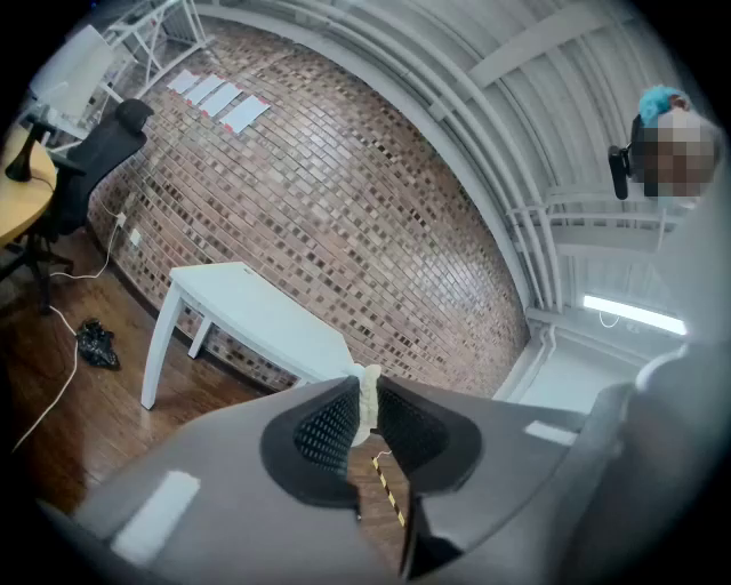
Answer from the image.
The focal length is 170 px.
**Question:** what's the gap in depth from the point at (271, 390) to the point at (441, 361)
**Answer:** about 49.5 cm

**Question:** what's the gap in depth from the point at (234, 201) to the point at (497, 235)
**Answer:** about 74.1 cm

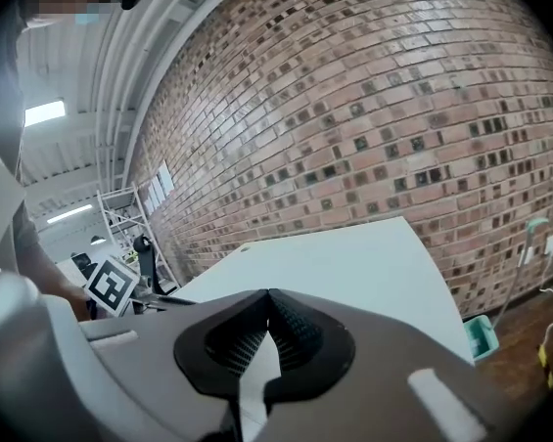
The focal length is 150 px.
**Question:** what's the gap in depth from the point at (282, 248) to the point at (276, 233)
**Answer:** about 15.1 cm

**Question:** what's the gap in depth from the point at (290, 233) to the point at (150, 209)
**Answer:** about 98.5 cm

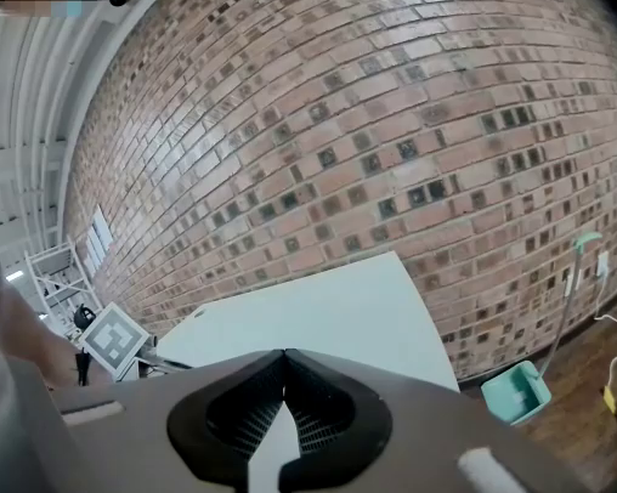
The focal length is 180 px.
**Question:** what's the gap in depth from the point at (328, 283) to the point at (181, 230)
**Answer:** about 19.0 cm

